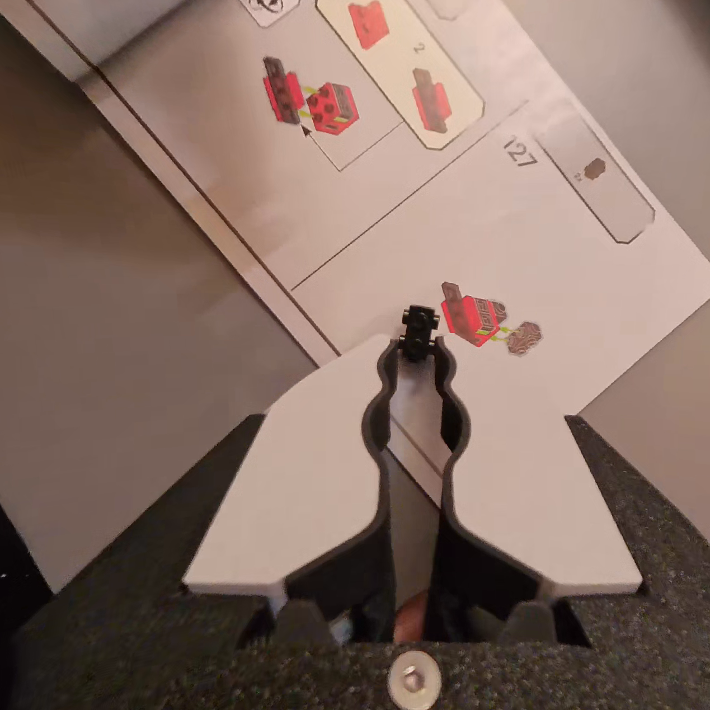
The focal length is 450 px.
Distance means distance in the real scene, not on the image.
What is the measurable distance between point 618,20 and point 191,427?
7.89 inches

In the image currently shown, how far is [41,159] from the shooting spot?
161mm

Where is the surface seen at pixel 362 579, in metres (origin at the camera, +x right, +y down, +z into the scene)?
(0.002, 0.036, 0.072)

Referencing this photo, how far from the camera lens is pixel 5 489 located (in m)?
0.157

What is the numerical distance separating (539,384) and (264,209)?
0.355 ft

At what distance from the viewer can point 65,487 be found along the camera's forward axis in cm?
15.6

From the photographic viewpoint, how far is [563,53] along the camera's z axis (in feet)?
0.491

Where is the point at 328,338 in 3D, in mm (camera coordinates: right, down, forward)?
(-7, -5, 152)

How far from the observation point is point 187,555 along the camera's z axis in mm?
71

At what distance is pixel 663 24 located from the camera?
147 millimetres

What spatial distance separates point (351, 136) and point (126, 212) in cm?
7.6

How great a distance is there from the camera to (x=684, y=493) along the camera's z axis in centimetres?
13.9

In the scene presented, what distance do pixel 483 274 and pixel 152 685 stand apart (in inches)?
5.21

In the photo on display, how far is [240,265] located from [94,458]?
7.6 cm

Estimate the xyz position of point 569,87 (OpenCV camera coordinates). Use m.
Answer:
(0.075, -0.092, 0.149)

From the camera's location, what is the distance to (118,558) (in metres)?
0.072

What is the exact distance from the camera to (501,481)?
7.6 cm
